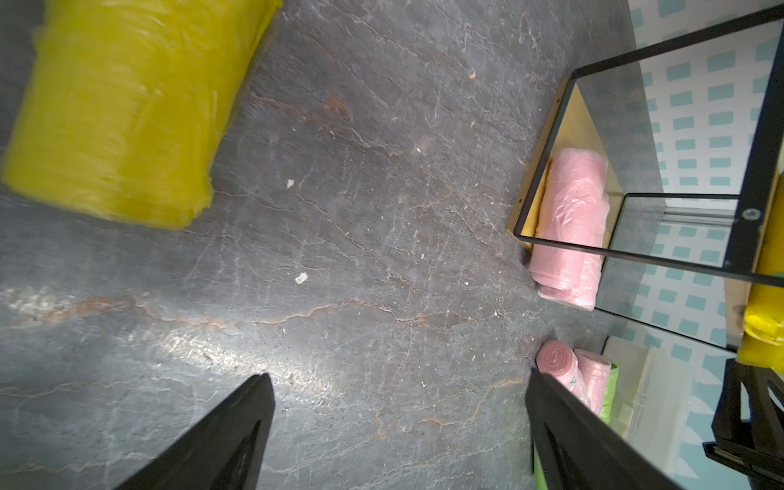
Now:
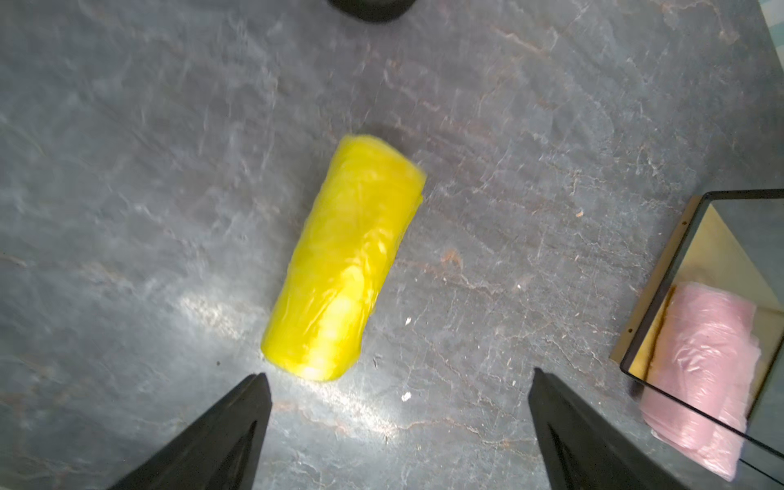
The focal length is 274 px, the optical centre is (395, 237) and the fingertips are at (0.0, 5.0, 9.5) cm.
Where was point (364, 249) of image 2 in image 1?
[173, 7]
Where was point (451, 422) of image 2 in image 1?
[361, 303]
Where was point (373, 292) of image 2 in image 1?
[216, 98]
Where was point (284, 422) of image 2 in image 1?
[115, 327]
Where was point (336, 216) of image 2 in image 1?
out of view
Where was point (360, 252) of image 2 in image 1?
[167, 9]
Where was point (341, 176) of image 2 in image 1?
out of view
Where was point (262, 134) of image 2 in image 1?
out of view
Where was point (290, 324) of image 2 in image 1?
[47, 123]
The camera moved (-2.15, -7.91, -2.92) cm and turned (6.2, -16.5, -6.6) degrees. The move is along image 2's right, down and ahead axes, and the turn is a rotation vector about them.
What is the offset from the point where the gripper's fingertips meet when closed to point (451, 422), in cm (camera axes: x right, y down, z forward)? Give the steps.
Same point in image 1: (361, 303)
Lens distortion: small, but non-square pixels can throw off triangulation
Depth by eye: about 23.8 cm
Right of the camera: about 4.9 cm
Down from the camera: about 15.1 cm
From the fingertips = (right, down, depth) - fingertips = (4.9, 15.1, 23.8) - (0.0, 5.0, 9.5) = (4.9, 10.1, 14.3) cm
Would the fingertips close on that exact spot? no
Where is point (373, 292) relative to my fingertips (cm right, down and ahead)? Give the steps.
Same point in image 1: (216, 98)
Lens distortion: small
Without the rotation = (216, 98) rotated by (-6.2, 16.5, 6.6) degrees = (330, 135)
Disparity in y = 135 - 292 = -157 px
Pixels from centre = 135 - 237 = -102 px
Depth = (focal length * move down - pixels from centre * move ahead) / disparity = (274 * (-7.91) - (-102) * (-2.92)) / (-157) = (-2167.34 - 297.84) / (-157) = -2465.18 / (-157) = 15.7 cm
Right of the camera: about -1.2 cm
Down from the camera: about 2.9 cm
From the fingertips = (right, down, depth) - fingertips = (-1.2, 2.9, 15.7) - (0.0, 5.0, 9.5) = (-1.2, -2.1, 6.2) cm
Would the fingertips close on that exact spot? no
